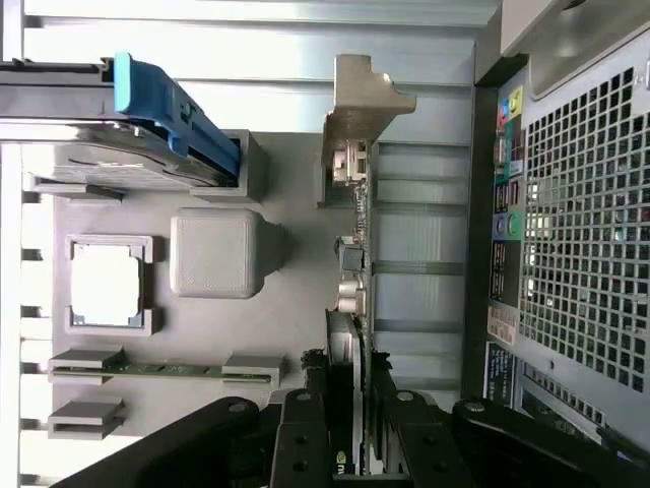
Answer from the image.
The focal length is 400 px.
### please estimate depth for the blue handle near 173,106
Options: 7 cm | 23 cm | 13 cm
13 cm

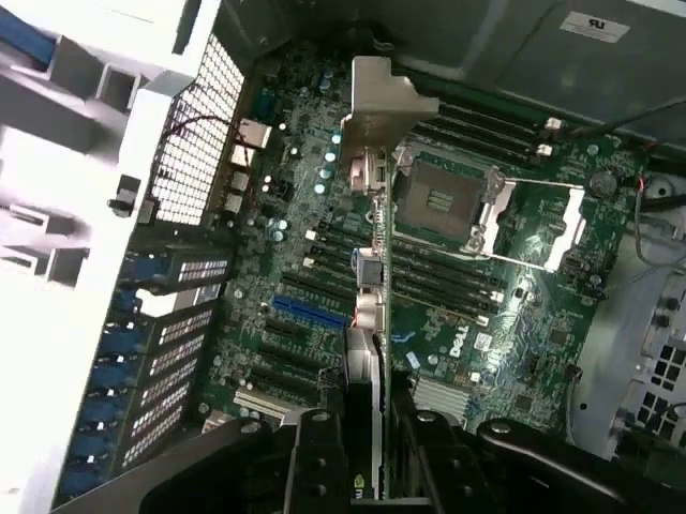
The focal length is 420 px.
### please estimate depth for the motherboard near 505,352
Options: 4 cm | 17 cm | 8 cm | 33 cm
33 cm

